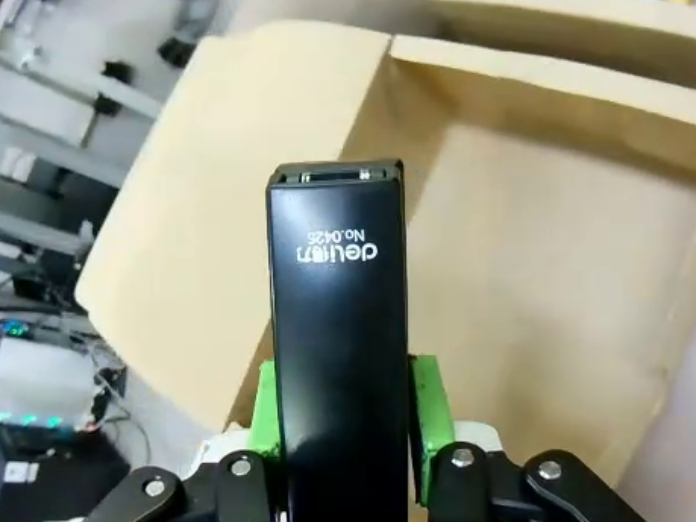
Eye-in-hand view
the smaller tan carton at pixel (x=592, y=9) to the black stapler at pixel (x=337, y=354) straight line: 20 centimeters.
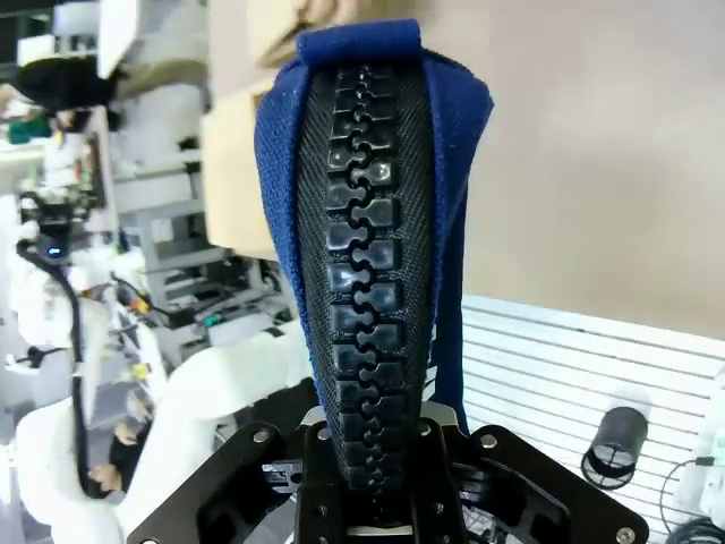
the point at (x=43, y=286) to the pouch at pixel (x=363, y=227) straight line: 75 centimeters.
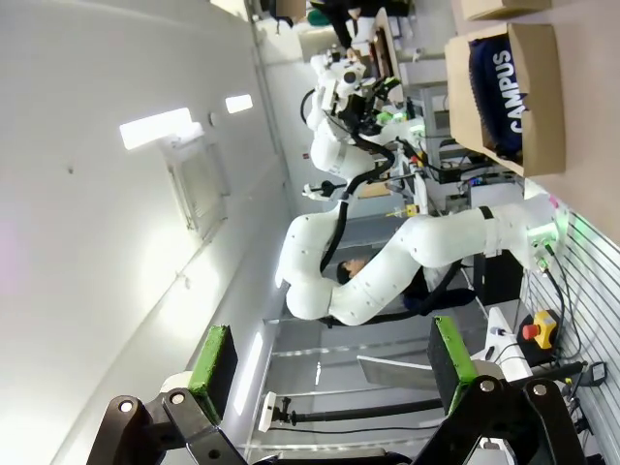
the box at pixel (x=509, y=92) to the point at (x=450, y=177) straight line: 174 centimeters.
